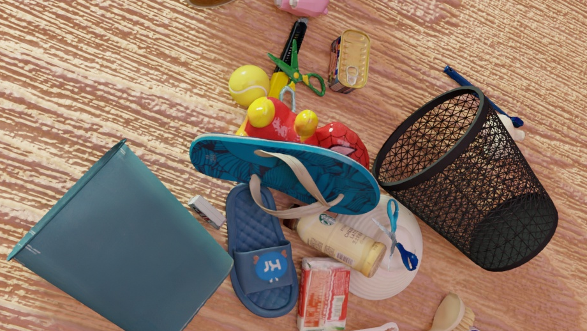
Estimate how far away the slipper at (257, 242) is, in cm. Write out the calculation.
Edges: (244, 183), (270, 318)
True size parallel to the image plane ≈ 21.0 cm
Apparent size = √((270 − 244)² + (318 − 183)²) = 137 px
Focal length ≈ 590 px
Depth = focal length × true size ÷ apparent size = 590 × 21.0 ÷ 137 = 90.4 cm
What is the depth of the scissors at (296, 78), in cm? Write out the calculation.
Edges: (292, 40), (323, 95)
True size parallel to the image plane ≈ 10.4 cm
Apparent size = √((323 − 292)² + (95 − 40)²) = 63 px
Depth = focal length × true size ÷ apparent size = 590 × 10.4 ÷ 63 = 97.4 cm
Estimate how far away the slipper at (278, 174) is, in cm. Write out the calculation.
Edges: (192, 142), (380, 196)
True size parallel to the image plane ≈ 28.7 cm
Apparent size = √((380 − 192)² + (196 − 142)²) = 196 px
Depth = focal length × true size ÷ apparent size = 590 × 28.7 ÷ 196 = 86.4 cm
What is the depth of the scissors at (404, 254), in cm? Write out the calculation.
Edges: (388, 199), (414, 270)
True size parallel to the image plane ≈ 11.5 cm
Apparent size = √((414 − 388)² + (270 − 199)²) = 76 px
Depth = focal length × true size ÷ apparent size = 590 × 11.5 ÷ 76 = 89.3 cm
